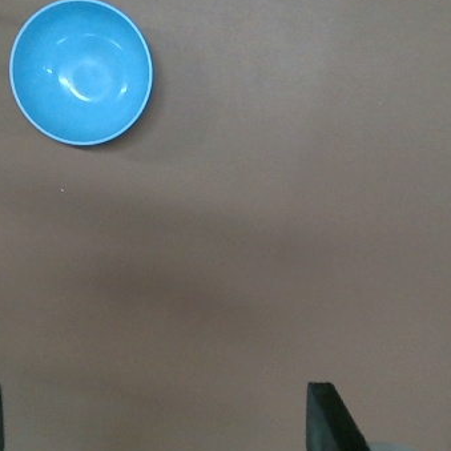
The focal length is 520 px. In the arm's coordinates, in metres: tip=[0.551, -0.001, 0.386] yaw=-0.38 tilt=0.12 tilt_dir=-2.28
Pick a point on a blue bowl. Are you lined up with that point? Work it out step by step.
Blue bowl: at (80, 56)
Going straight down, the gripper lands at: (193, 183)
Gap right in the picture ≈ -0.110 m
Gap up in the picture ≈ 0.132 m
Picture right, in the arm's axes = (cos(yaw), sin(yaw)) = (cos(-0.38), sin(-0.38)) = (0.929, -0.371)
Picture up, in the arm's axes = (-sin(yaw), cos(yaw)) = (0.371, 0.929)
Move = gap right × picture right + gap up × picture up = -0.110 × (0.929, -0.371) + 0.132 × (0.371, 0.929) = (-0.053, 0.163) m
New position = tip + move = (0.551, -0.001) + (-0.053, 0.163) = (0.498, 0.162) m
Distance to move = √((-0.053)² + 0.163²) = 0.171 m
Lined up (within 0.02 m)? 0.171 ≥ 0.02, so no
